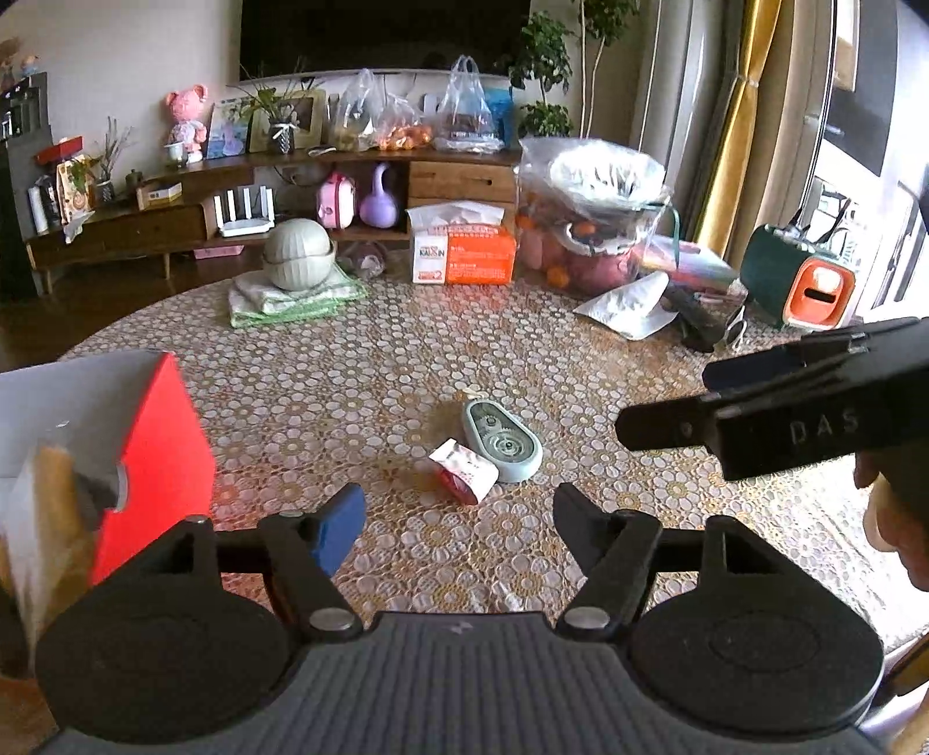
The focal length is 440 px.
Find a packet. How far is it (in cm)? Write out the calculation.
Position in the image: (463, 469)
Edge pixels: (439, 446), (487, 494)
Apparent size = √((487 - 439)² + (494 - 446)²) = 68 px
Actual size ≈ 4.6 cm
Depth = focal length × actual size / apparent size = 440 × 4.6 / 68 = 29.8 cm
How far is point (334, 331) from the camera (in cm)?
45.0
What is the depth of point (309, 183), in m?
1.69
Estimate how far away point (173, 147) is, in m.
1.35
